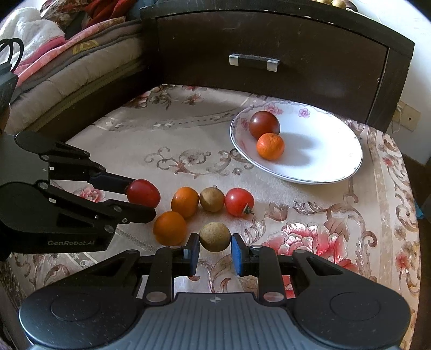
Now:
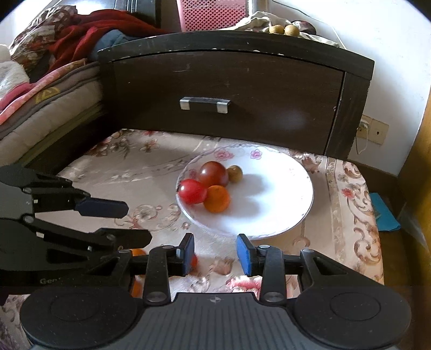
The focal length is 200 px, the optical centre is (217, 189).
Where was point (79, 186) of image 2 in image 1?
[116, 134]
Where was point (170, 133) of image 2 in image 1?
[214, 88]
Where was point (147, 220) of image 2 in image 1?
[195, 164]
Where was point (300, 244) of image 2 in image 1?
[349, 199]
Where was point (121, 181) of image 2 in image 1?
[164, 128]
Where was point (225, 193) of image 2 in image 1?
[280, 141]
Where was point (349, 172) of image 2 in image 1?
[388, 144]
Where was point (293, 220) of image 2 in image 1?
[346, 172]
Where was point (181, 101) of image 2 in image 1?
[230, 56]
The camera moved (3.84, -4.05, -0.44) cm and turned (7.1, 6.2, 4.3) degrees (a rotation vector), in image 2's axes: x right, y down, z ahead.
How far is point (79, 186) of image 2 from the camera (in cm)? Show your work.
Same point in image 1: (116, 134)
Lens distortion: too large to triangulate
Depth ≈ 31.0 cm
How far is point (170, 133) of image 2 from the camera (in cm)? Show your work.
Same point in image 1: (214, 88)
Lens distortion: too large to triangulate
Depth ≈ 40.9 cm
